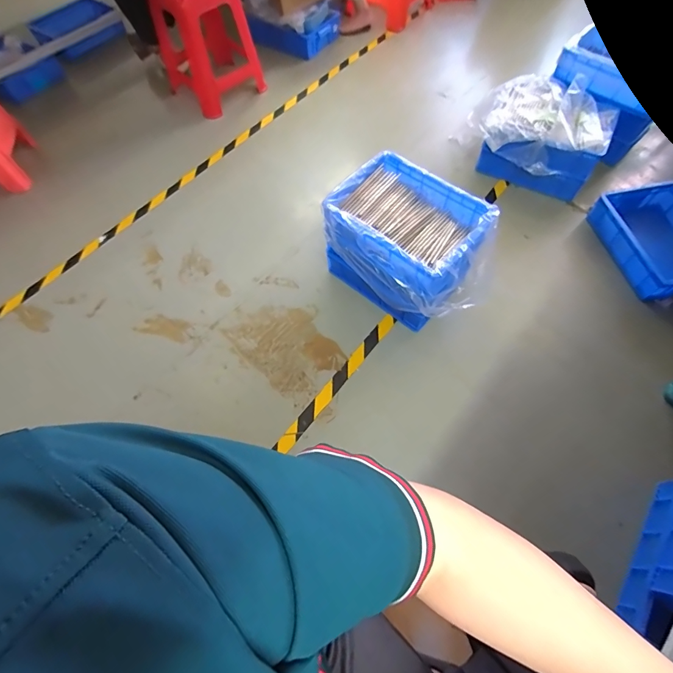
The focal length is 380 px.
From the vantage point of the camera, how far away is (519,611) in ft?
0.796

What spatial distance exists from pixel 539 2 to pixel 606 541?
2.348m

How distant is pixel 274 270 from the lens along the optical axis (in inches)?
54.37

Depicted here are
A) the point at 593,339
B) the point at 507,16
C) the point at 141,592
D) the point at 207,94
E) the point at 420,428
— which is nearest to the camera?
the point at 141,592

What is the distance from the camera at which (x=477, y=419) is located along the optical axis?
109.4 cm

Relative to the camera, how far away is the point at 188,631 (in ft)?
0.398

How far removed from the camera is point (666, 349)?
1171mm

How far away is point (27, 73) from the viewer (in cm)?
170.1

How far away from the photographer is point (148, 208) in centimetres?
151.3

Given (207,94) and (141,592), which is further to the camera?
(207,94)

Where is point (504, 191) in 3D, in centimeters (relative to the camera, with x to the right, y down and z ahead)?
(63.0, -54.6, 142.1)

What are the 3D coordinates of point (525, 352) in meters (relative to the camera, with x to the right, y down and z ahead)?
(0.567, 0.049, 1.137)

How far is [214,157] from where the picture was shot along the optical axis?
1.615 metres

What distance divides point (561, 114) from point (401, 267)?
2.594 ft

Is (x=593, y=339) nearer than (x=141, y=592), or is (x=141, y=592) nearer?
(x=141, y=592)

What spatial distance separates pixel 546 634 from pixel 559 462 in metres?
0.998

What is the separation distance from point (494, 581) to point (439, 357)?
940 millimetres

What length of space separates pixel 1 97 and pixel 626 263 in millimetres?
2615

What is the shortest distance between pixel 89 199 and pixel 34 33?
99.2 centimetres

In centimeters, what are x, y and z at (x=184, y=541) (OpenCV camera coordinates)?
(-5.1, 6.8, 12.6)

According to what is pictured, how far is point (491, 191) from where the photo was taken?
142.5 cm

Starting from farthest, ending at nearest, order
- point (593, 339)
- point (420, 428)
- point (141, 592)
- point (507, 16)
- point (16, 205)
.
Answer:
point (507, 16)
point (16, 205)
point (593, 339)
point (420, 428)
point (141, 592)
